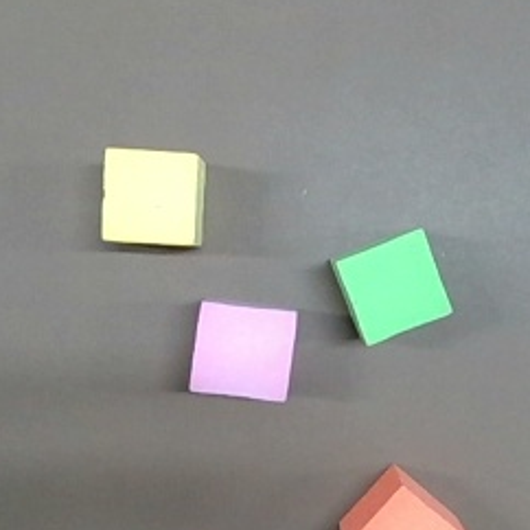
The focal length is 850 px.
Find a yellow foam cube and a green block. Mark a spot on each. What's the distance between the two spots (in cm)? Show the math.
Yellow foam cube: pixel (154, 189), depth ~ 52.8 cm
Green block: pixel (390, 283), depth ~ 54.4 cm
Difference across the image ~ 15.9 cm
Depth difference = 54.4 - 52.8 = 1.6 cm
Straight-line distance = sqrt(difference across the image**2 + depth difference**2) = sqrt(15.9**2 + 1.6**2) = 16.0 cm
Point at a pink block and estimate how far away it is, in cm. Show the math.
Position in the image: (246, 344)
Edge pixels: (195, 346), (291, 356)
Span in the image = sqrt((291 - 195)**2 + (356 - 346)**2) = 97 px
Physical span ~ 6.2 cm
Distance from the camera = focal length * physical span / span in the image = 850 * 6.2 / 97 = 54.3 cm
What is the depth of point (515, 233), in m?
0.602
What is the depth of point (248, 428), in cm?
61.2
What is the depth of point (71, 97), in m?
0.591
